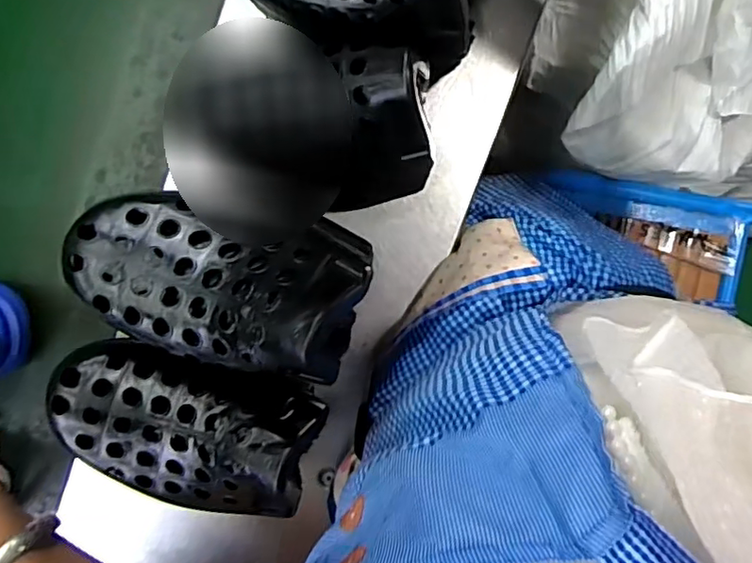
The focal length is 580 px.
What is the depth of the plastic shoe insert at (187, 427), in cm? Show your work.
Edge pixels: (48, 384), (308, 450)
Real span ≈ 14.4 cm
Apparent span = √((308 - 48)² + (450 - 384)²) = 268 px
Depth = focal length × real span / apparent span = 580 × 14.4 / 268 = 31.2 cm
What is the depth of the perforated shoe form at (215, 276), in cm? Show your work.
Edge pixels: (62, 245), (362, 300)
Real span ≈ 15.2 cm
Apparent span = √((362 - 62)² + (300 - 245)²) = 305 px
Depth = focal length × real span / apparent span = 580 × 15.2 / 305 = 28.9 cm
